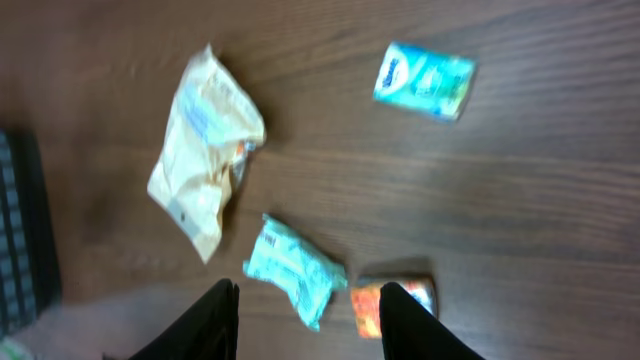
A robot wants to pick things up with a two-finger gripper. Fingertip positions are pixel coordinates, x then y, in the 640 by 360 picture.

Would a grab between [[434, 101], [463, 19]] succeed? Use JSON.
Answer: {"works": false, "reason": "finger_hits_object"}

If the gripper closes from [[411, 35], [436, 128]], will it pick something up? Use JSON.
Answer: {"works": true}

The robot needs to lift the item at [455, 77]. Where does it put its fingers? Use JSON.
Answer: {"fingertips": [[411, 121], [437, 43]]}

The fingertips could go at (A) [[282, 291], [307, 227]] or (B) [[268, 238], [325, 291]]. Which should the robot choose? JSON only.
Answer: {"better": "A", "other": "too_narrow"}

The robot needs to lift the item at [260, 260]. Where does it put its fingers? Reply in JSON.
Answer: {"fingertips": [[282, 294], [311, 231]]}

